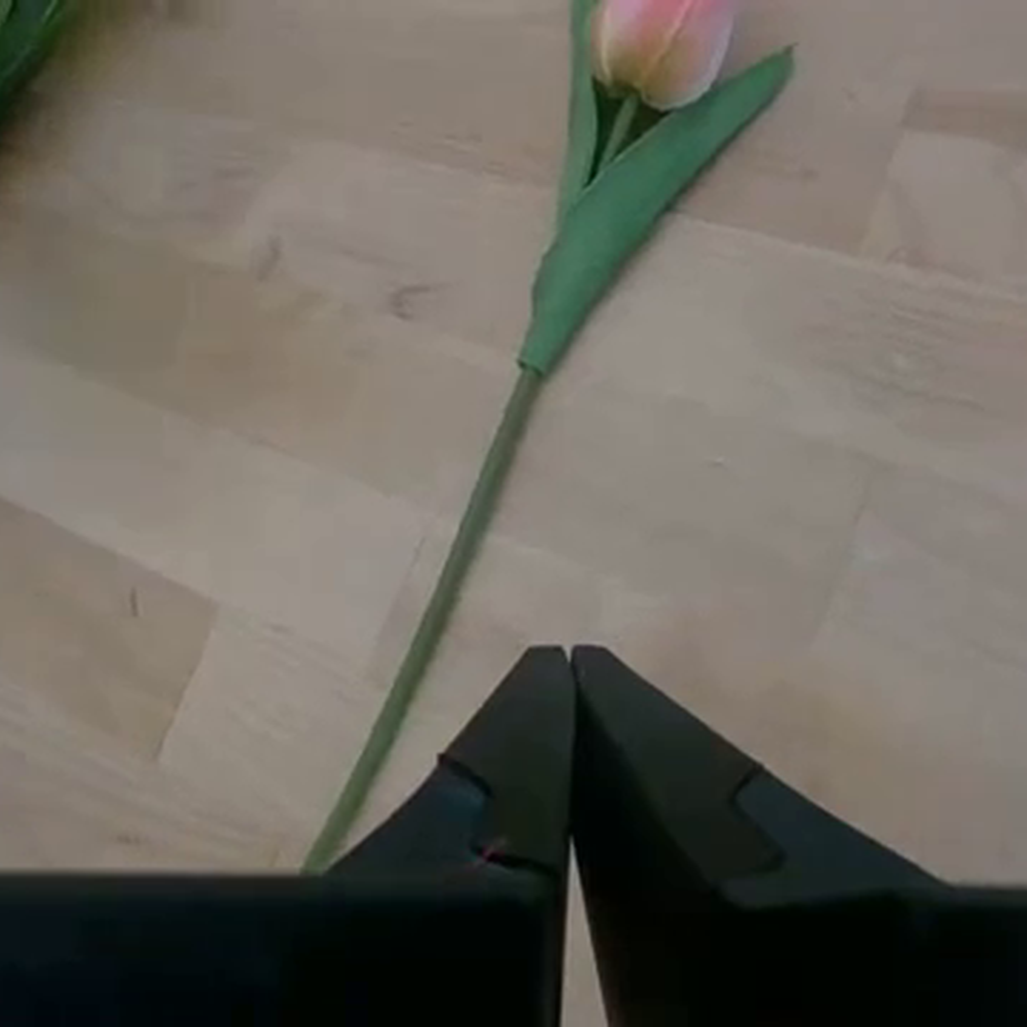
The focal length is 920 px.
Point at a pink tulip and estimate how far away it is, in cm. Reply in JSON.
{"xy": [660, 44], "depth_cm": 21.6}
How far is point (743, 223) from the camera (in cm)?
23.2
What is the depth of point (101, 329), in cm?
29.7
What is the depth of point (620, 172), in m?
0.23
